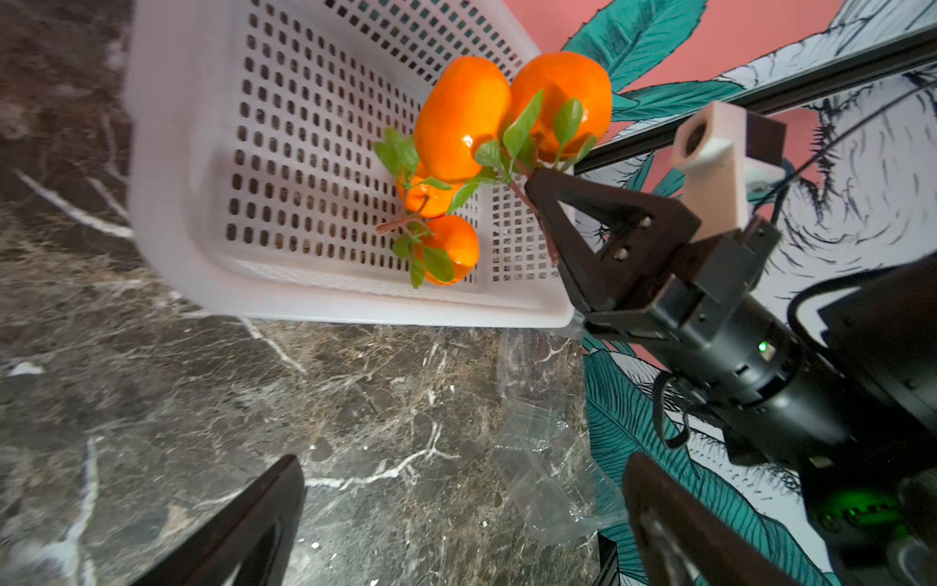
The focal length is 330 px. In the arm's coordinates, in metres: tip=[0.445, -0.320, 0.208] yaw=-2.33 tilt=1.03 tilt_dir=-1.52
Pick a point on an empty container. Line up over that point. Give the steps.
Empty container: at (542, 447)
Where the gripper would land: (246, 407)
Offset right in the picture ≈ 0.391 m
Offset up in the picture ≈ -0.091 m
Picture right, in the arm's axes = (cos(yaw), sin(yaw)) = (cos(-2.33), sin(-2.33)) = (-0.688, -0.725)
Picture up, in the arm's axes = (-sin(yaw), cos(yaw)) = (0.725, -0.688)
Move = offset right × picture right + offset up × picture up = 0.391 × (-0.688, -0.725) + (-0.091) × (0.725, -0.688) = (-0.335, -0.221) m
New position = tip + move = (0.445, -0.320) + (-0.335, -0.221) = (0.110, -0.541) m
Distance to move = √((-0.335)² + (-0.221)²) = 0.401 m
Lined up already (within 0.02 m)? 0.401 ≥ 0.02, so no
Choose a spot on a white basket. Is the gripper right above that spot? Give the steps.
White basket: at (167, 152)
Where the gripper would land: (246, 407)
Offset right in the picture ≈ -0.068 m
Offset up in the picture ≈ 0.096 m
Picture right, in the arm's axes = (cos(yaw), sin(yaw)) = (cos(-2.33), sin(-2.33)) = (-0.688, -0.725)
Picture up, in the arm's axes = (-sin(yaw), cos(yaw)) = (0.725, -0.688)
Move = offset right × picture right + offset up × picture up = -0.068 × (-0.688, -0.725) + 0.096 × (0.725, -0.688) = (0.116, -0.017) m
New position = tip + move = (0.445, -0.320) + (0.116, -0.017) = (0.561, -0.337) m
Distance to move = √(0.116² + (-0.017)²) = 0.117 m
Lined up (within 0.02 m)? 0.117 ≥ 0.02, so no
